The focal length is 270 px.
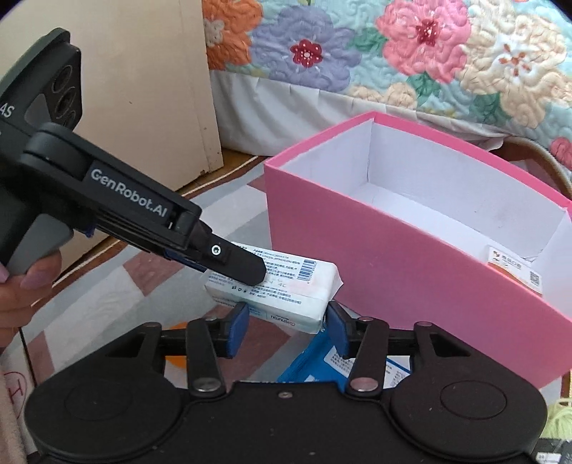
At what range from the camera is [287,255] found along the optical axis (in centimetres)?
14.9

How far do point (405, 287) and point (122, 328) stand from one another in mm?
251

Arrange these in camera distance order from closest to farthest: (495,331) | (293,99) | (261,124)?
(495,331) < (293,99) < (261,124)

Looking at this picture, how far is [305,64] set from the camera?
32.8 cm

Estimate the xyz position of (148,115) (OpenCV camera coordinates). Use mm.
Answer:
(-178, -172, 281)

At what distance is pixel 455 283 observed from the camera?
13.4 centimetres

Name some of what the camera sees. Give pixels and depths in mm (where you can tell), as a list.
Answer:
- beige cabinet [143, 89]: 256 mm
- open pink box [393, 271]: 164 mm
- blue packet [333, 368]: 171 mm
- floral quilt [393, 54]: 291 mm
- small orange-and-white carton [515, 271]

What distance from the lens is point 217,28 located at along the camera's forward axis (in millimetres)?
307

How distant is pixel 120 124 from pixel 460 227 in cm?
45.1

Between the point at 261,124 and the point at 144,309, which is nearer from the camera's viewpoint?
the point at 144,309

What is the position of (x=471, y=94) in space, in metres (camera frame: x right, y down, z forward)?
(0.238, -0.197, 0.236)

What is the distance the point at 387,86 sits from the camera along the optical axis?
0.320 meters

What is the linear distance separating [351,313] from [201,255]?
6.04 inches

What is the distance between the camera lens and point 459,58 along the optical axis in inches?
8.48

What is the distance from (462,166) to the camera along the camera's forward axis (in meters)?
0.255

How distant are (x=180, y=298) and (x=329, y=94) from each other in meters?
0.343

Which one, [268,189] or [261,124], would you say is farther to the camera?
[261,124]

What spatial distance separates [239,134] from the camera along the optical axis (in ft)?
1.413
